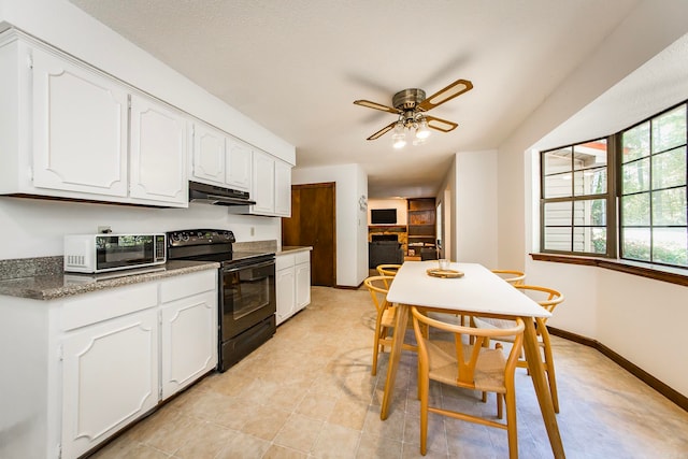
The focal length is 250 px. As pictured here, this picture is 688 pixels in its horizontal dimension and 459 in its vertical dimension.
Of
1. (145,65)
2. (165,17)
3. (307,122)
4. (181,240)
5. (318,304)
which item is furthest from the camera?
(318,304)

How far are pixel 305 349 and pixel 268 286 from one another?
72 centimetres

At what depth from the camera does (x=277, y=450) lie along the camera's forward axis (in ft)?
4.25

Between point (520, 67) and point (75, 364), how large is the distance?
3312mm

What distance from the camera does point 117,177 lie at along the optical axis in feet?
5.16

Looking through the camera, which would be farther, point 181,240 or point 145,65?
point 181,240

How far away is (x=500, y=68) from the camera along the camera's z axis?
191 cm

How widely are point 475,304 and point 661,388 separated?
166 centimetres

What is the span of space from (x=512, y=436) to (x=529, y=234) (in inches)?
95.7

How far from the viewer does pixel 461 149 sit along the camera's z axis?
12.9 feet

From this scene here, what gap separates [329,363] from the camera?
6.92 ft

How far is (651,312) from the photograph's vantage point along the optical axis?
180 centimetres

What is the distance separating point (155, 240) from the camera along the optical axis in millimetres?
1700

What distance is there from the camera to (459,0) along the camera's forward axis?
52.4 inches

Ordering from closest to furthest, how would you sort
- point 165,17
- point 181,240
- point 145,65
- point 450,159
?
1. point 165,17
2. point 145,65
3. point 181,240
4. point 450,159

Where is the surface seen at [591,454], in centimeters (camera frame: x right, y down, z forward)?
(126, 114, 126)

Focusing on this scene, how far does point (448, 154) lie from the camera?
418 cm

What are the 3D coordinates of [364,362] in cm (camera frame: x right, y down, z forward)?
(18, 114, 212)

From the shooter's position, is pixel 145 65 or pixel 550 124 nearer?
pixel 145 65

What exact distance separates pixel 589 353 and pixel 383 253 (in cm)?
459

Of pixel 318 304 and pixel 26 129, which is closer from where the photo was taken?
pixel 26 129

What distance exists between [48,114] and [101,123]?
0.23 meters

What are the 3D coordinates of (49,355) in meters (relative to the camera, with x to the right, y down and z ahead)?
(-1.29, 0.55, 1.09)
